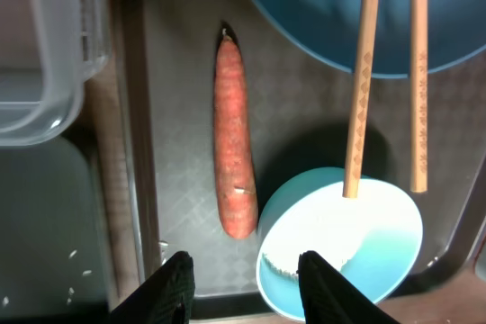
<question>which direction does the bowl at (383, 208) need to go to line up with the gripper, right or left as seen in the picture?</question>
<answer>left</answer>
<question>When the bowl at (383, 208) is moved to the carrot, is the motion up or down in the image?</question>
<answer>up</answer>
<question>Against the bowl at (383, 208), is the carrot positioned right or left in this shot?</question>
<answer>left</answer>
